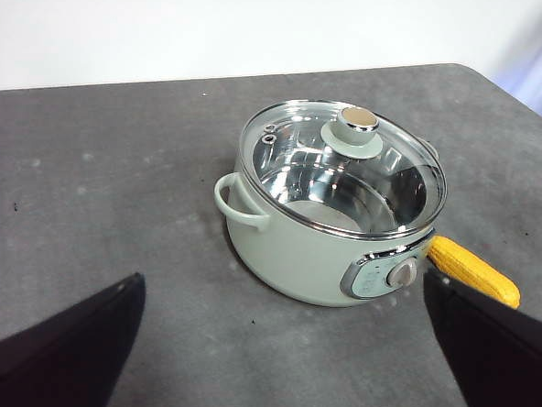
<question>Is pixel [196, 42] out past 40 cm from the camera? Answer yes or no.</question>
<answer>Yes</answer>
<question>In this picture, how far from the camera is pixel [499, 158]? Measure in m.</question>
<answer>0.788</answer>
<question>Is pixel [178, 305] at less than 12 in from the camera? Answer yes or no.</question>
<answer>No</answer>
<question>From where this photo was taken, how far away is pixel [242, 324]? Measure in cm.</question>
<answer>45.5</answer>
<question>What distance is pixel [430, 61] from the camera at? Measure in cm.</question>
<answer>108.7</answer>
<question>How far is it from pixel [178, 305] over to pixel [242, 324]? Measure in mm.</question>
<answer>72</answer>
